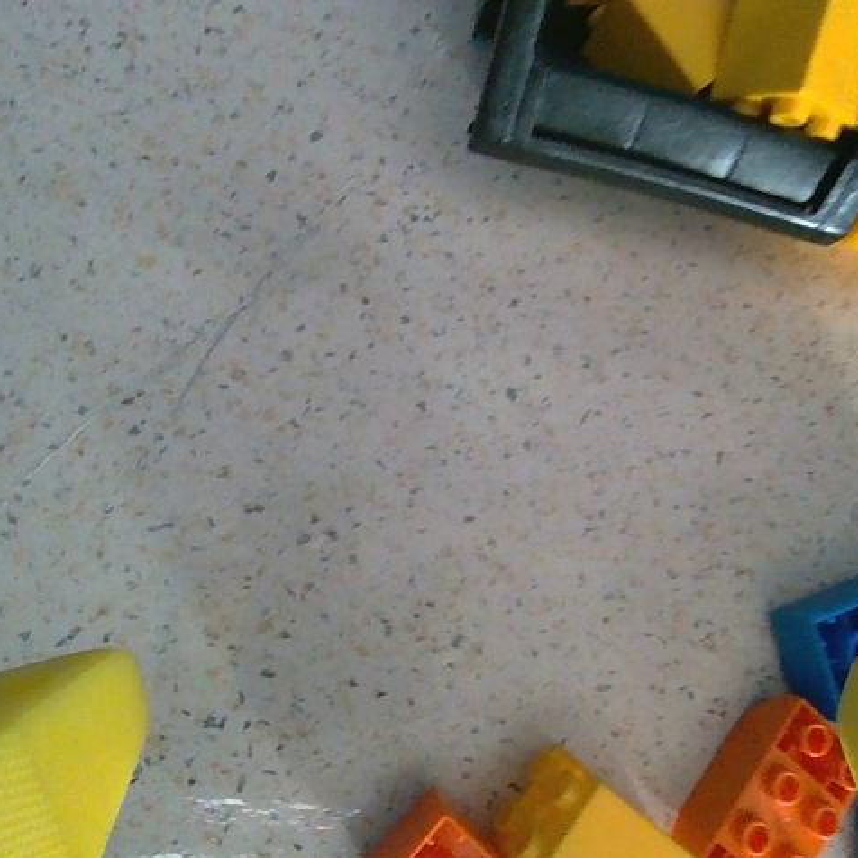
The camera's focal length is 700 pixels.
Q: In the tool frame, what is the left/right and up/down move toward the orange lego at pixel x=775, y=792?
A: 81 millimetres right; 108 millimetres down
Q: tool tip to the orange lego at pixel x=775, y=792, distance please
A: roughly 149 millimetres
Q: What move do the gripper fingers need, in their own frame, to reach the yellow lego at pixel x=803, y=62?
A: 81 millimetres right; 76 millimetres up; 142 millimetres forward
